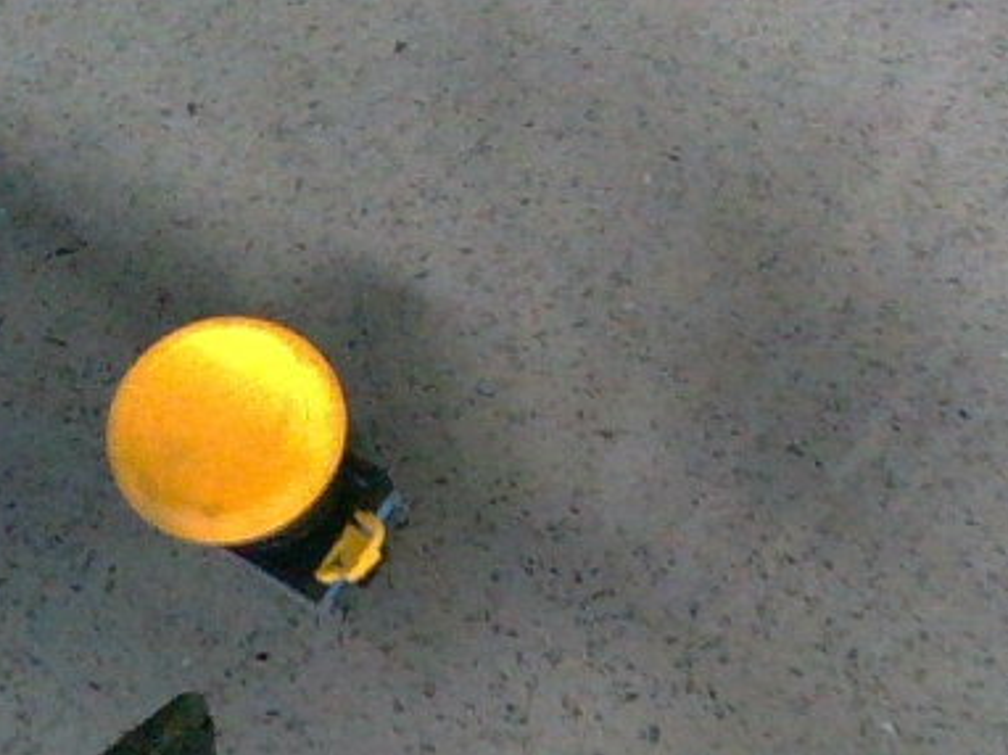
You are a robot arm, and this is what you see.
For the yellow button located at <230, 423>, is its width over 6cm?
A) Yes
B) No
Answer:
B
